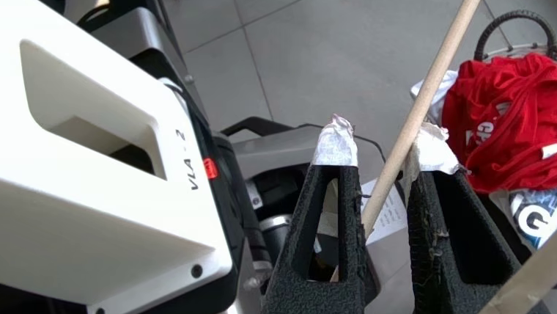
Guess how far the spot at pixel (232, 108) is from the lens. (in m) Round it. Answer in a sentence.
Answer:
From the lens, the spot at pixel (232, 108) is about 1.38 m away.
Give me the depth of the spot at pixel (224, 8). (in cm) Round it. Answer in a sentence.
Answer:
The depth of the spot at pixel (224, 8) is 149 cm.
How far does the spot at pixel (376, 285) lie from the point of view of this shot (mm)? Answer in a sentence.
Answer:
The spot at pixel (376, 285) appears at a camera distance of 817 mm.
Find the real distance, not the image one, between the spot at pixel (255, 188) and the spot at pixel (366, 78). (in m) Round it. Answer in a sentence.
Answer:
In the real scene, the spot at pixel (255, 188) and the spot at pixel (366, 78) are separated by 0.45 m, point to point.
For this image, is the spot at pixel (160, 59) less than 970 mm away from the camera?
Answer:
Yep.
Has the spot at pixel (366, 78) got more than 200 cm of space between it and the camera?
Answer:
Nope.
